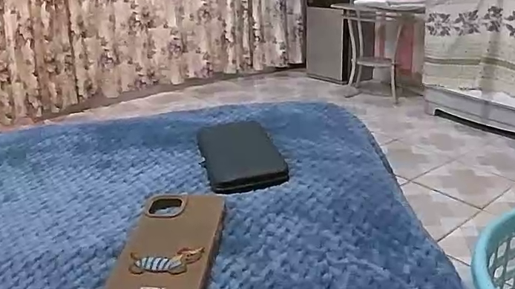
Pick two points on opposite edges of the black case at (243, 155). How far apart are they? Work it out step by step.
Physical size ≈ 8.2 cm
Opposite edges: (204, 164), (276, 148)
Size in the image = √((276 - 204)² + (164 - 148)²) = 74 px
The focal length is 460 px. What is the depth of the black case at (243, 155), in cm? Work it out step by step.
Depth = focal length × physical size / size in the image = 460 × 8.2 / 74 = 51.0 cm
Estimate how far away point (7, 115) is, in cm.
217.6
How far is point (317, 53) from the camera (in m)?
3.160
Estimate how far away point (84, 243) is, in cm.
36.1
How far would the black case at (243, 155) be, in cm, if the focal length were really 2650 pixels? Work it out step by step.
Depth = focal length × physical size / size in the image = 2650 × 8.2 / 74 = 293.6 cm
